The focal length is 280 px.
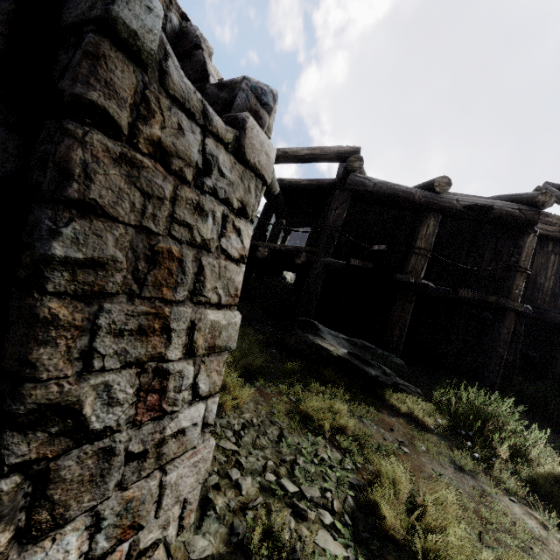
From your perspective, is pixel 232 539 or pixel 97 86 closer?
pixel 97 86

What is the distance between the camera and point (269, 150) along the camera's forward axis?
2119 millimetres

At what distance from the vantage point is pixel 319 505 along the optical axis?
8.35 feet

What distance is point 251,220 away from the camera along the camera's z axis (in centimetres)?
212

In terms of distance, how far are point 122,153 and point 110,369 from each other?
957 millimetres

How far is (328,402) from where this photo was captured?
4.21 metres

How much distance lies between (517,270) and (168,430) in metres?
8.04

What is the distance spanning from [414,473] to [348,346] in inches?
114

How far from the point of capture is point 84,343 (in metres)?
1.16

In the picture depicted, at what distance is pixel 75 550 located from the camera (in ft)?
4.17

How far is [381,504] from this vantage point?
251cm

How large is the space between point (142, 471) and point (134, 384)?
21.6 inches

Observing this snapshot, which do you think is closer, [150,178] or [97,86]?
[97,86]

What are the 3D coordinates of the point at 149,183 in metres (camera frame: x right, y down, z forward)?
(-0.61, -0.45, 1.31)

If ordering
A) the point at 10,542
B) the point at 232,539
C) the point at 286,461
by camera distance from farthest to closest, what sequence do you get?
the point at 286,461 > the point at 232,539 > the point at 10,542

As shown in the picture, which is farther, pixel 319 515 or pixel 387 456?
pixel 387 456

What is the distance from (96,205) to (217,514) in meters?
2.38

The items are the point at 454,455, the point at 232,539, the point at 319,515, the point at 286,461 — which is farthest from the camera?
the point at 454,455

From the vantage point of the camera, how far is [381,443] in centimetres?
384

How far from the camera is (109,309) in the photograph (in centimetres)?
124

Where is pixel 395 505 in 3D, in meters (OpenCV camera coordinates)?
(1.13, 2.22, 2.76)

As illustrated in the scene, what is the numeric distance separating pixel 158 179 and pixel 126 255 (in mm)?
397

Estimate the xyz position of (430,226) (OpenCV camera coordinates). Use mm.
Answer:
(3700, -1319, 6863)
